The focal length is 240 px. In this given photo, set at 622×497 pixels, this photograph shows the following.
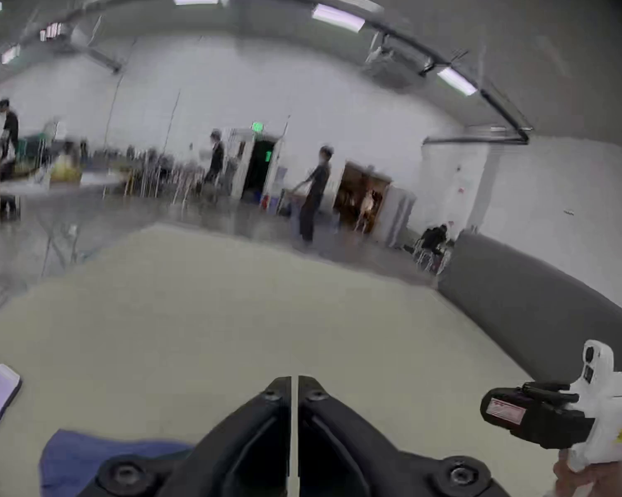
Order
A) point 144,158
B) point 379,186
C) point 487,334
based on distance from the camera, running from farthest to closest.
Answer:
1. point 379,186
2. point 144,158
3. point 487,334

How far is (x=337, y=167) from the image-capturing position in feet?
22.60

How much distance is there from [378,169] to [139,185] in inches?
261.60

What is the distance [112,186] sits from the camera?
12.933 feet

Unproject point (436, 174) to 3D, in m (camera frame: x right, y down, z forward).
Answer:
(4.385, -2.678, 7.374)

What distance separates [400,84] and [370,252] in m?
3.67

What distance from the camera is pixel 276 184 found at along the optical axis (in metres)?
6.65

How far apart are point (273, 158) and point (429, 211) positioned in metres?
5.52

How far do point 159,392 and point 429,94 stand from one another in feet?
29.43

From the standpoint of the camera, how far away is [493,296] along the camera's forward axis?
109.4cm

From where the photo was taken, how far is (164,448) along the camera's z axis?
0.703 ft

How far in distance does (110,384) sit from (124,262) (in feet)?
1.80

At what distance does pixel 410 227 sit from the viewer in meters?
7.75

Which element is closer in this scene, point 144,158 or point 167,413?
point 167,413

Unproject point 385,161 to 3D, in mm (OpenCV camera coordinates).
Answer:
(2370, -2784, 7035)

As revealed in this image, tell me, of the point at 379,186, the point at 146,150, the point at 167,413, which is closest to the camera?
the point at 167,413

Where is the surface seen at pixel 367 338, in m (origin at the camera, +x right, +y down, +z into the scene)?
(0.186, 0.288, 0.712)

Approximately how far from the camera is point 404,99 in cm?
647.1

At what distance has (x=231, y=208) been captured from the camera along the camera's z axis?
5428 millimetres

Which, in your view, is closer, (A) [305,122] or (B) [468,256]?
(B) [468,256]

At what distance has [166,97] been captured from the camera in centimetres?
535.6

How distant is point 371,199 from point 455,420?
7.83m

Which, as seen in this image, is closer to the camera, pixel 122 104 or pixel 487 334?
pixel 487 334
